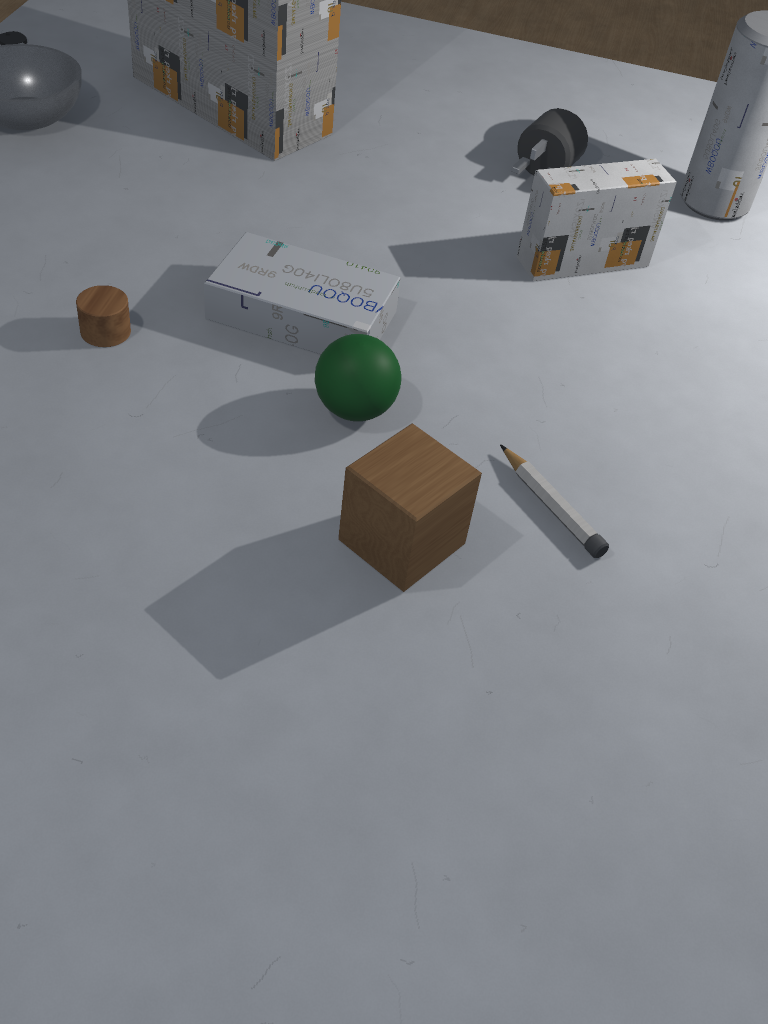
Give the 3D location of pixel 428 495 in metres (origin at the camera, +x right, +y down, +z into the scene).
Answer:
(0.021, -0.008, 0.507)

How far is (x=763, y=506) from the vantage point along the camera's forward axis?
1.977 feet

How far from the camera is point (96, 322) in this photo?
0.624 metres

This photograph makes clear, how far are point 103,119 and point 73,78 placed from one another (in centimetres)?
3.4

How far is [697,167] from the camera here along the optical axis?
2.565 feet

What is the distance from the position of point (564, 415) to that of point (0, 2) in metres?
2.185

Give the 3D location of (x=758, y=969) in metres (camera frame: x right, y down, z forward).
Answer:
(0.148, 0.181, 0.428)

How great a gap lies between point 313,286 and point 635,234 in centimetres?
22.7

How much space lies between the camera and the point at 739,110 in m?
0.736

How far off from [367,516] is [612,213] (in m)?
0.307

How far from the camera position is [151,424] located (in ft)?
1.965

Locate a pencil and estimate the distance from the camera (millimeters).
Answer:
(558, 505), 575 millimeters

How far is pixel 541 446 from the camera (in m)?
0.618

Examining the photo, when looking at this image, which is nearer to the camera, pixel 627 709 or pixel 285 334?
pixel 627 709

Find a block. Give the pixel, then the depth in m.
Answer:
(407, 505), 0.502 m

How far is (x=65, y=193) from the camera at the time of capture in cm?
74.0

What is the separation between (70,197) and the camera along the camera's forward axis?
73.7 cm

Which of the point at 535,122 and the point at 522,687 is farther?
the point at 535,122

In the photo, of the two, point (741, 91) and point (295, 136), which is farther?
point (295, 136)
